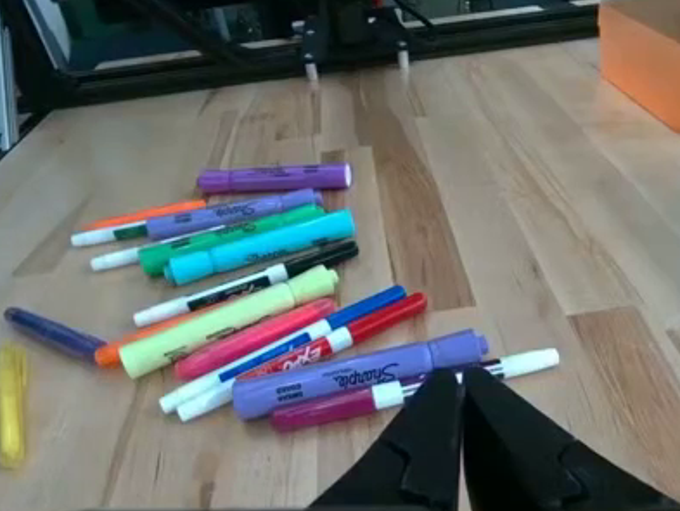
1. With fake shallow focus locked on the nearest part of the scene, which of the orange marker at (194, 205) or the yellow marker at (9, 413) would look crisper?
The yellow marker
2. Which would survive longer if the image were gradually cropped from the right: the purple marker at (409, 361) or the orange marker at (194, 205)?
The orange marker
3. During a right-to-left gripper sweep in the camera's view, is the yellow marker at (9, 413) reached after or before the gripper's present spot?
After
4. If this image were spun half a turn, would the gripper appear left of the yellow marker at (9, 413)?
Yes
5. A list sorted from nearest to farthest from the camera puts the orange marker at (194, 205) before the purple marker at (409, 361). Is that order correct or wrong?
Wrong
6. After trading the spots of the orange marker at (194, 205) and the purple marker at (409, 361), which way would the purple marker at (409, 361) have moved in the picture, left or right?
Left
